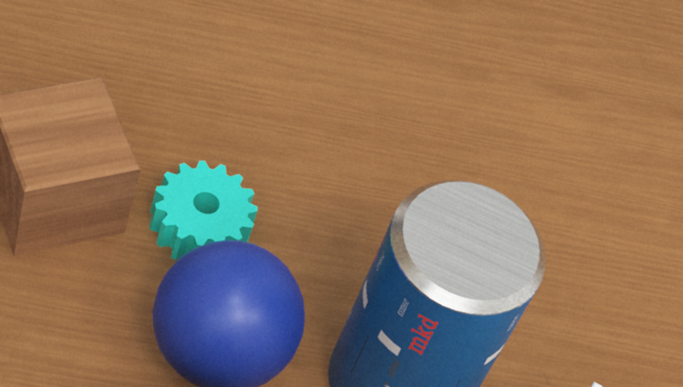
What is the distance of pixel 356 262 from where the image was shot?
88.4 cm

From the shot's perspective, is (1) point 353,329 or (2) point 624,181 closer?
(1) point 353,329

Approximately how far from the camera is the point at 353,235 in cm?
89.3

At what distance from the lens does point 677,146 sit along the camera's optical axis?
97.6cm

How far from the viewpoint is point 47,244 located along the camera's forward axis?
84.4cm

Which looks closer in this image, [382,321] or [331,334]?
[382,321]

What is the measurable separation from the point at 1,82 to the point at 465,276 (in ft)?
0.916

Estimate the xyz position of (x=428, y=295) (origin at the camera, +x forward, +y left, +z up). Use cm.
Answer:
(73.7, -3.5, -4.1)

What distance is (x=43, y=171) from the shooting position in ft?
2.649

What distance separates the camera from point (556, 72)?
986 mm

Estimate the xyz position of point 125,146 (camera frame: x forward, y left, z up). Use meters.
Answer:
(0.825, 0.097, 0.021)

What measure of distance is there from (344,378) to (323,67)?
0.199 m

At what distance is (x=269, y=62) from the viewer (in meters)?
0.944

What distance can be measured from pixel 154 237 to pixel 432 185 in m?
0.162

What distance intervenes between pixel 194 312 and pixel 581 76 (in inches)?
11.99

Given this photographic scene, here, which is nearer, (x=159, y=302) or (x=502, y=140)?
(x=159, y=302)

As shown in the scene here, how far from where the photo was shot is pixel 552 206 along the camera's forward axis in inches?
36.71

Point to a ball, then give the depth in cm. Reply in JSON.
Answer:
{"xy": [229, 315], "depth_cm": 77.7}
